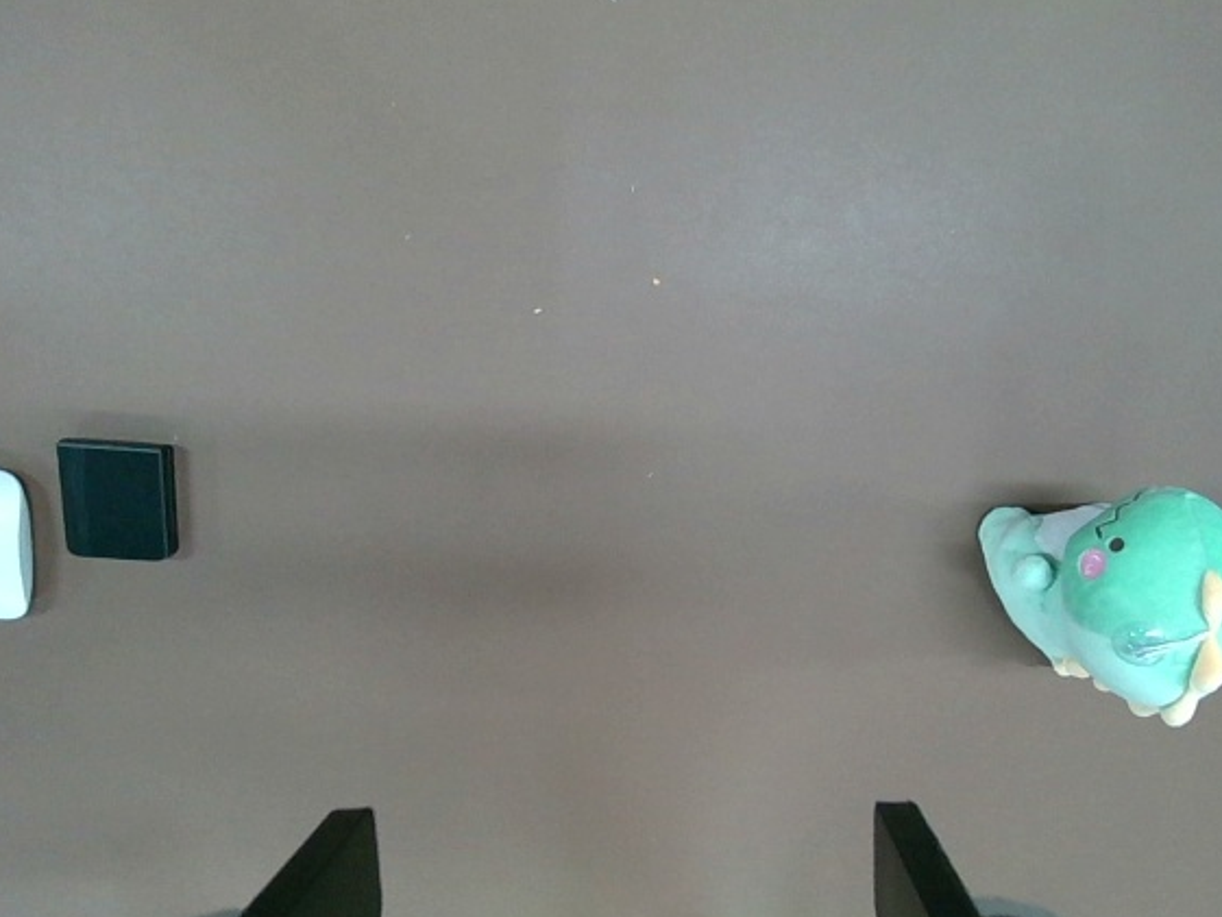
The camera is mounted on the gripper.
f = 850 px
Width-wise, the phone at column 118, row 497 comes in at 7.8cm.
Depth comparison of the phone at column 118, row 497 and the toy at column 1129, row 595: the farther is the phone.
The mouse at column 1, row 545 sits 59.2cm from the camera.
